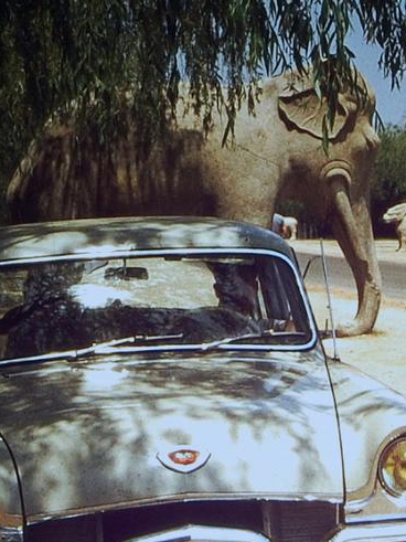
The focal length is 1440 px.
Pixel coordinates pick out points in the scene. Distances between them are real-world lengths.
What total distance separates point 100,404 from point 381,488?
99 centimetres

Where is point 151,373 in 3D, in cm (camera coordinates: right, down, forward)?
(-19, 38, 532)

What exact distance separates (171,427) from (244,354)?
1166 mm

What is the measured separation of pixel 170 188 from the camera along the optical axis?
53.4 ft

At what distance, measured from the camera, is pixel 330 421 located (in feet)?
15.5

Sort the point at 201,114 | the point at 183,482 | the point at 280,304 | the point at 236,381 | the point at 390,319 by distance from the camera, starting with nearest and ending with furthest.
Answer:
the point at 183,482 → the point at 236,381 → the point at 280,304 → the point at 201,114 → the point at 390,319

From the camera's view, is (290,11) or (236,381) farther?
(290,11)

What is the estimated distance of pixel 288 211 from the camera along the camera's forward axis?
75.0 meters

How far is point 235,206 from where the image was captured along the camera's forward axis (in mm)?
16399

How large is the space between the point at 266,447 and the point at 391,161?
6643 centimetres

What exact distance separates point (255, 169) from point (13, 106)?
4073 millimetres

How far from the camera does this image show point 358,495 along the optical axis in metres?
4.53

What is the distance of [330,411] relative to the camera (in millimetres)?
4828

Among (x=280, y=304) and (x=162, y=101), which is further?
(x=162, y=101)

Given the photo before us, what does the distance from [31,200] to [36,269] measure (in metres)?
10.3

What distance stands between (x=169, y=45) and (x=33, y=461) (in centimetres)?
294

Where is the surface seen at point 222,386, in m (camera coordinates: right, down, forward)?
(0.07, 0.41, 5.06)

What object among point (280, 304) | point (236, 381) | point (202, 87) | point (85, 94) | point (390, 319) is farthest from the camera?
point (390, 319)

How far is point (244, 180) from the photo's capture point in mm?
16409

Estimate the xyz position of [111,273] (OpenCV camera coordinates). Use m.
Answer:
(-0.39, 0.01, 6.20)

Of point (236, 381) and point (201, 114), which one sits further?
point (201, 114)

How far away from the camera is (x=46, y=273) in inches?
239

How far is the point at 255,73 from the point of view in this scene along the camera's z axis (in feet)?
22.8
